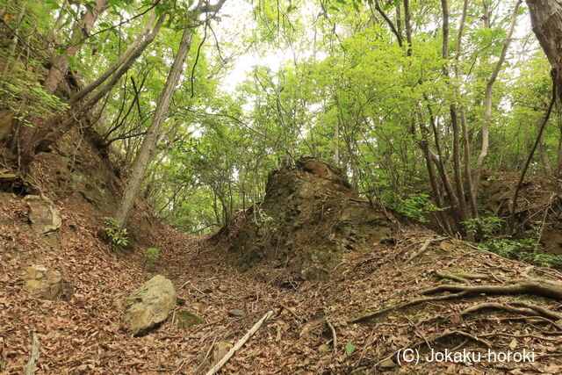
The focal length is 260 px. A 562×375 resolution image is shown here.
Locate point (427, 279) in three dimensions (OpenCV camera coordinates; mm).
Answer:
(2472, 1559, 4457)

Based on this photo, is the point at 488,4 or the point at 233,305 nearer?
the point at 233,305

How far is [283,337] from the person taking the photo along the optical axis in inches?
180

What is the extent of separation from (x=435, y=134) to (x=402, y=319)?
6418mm

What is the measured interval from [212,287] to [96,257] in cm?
290

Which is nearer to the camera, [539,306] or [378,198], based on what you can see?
[539,306]

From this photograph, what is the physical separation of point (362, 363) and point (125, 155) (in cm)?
1535

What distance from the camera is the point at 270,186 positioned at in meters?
10.5

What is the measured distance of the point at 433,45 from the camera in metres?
7.95

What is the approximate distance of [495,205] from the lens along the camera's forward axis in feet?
36.3

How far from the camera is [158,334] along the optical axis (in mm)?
4863

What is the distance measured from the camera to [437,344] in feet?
10.2

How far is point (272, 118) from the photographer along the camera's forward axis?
10.9 m

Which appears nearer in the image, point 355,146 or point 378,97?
point 378,97

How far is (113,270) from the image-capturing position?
6328mm

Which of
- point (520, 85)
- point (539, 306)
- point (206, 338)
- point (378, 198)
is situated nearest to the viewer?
point (539, 306)

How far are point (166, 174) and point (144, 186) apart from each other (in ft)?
6.37

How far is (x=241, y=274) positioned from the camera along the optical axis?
8.33m

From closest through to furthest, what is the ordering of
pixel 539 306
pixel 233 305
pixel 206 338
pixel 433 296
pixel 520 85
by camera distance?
pixel 539 306
pixel 433 296
pixel 206 338
pixel 233 305
pixel 520 85

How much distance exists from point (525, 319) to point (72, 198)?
9.93 metres

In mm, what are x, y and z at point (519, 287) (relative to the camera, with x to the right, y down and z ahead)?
(3156, 1325, 3490)

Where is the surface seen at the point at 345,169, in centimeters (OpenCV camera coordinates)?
(304, -87, 1241)

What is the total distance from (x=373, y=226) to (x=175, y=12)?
6.58 meters
